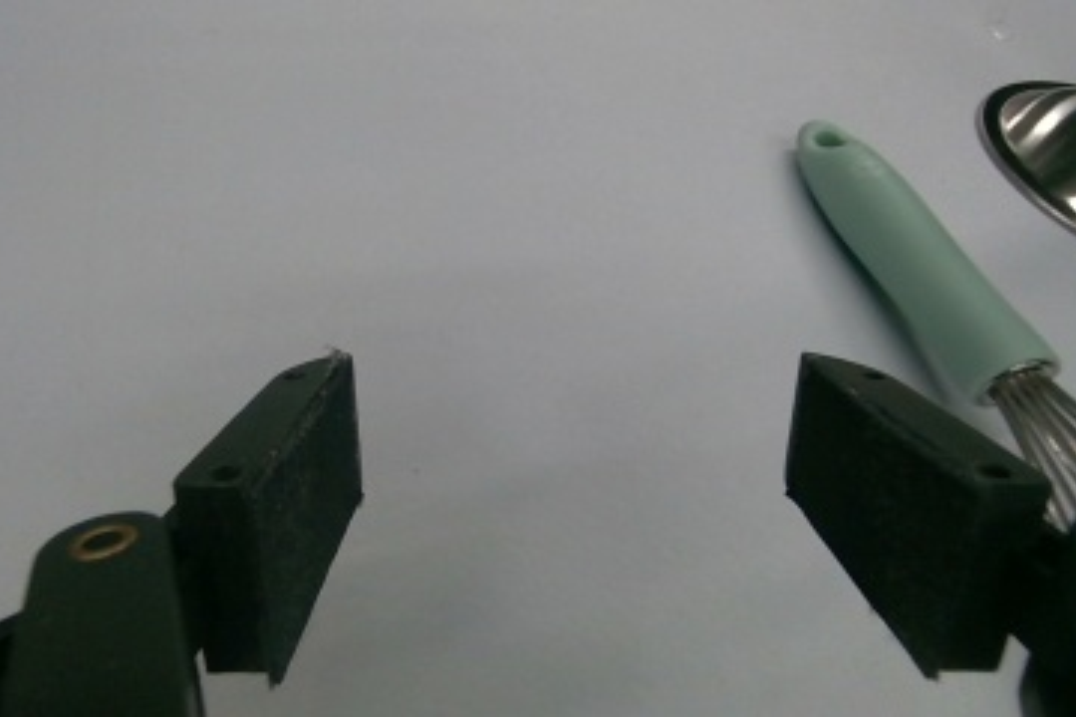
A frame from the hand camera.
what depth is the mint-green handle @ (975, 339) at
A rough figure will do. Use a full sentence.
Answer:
Relative to the camera, the mint-green handle @ (975, 339) sits at a depth of 17 cm.
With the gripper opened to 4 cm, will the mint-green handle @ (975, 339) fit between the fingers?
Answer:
yes
